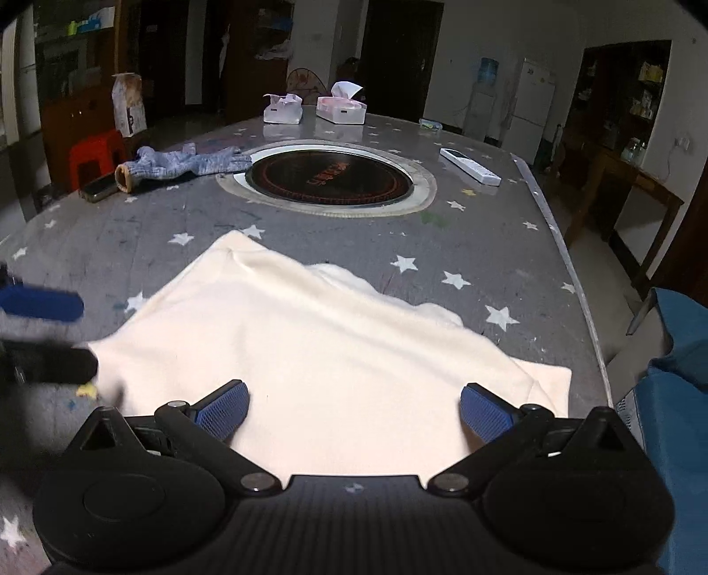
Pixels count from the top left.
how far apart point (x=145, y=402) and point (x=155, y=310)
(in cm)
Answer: 6.7 cm
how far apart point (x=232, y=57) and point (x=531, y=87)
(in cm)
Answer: 365.8 cm
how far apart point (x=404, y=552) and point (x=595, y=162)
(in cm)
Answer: 221.1 cm
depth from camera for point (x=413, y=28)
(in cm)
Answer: 333.2 cm
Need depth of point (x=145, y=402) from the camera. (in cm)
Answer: 12.9 cm
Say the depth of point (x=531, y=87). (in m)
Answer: 3.025 m
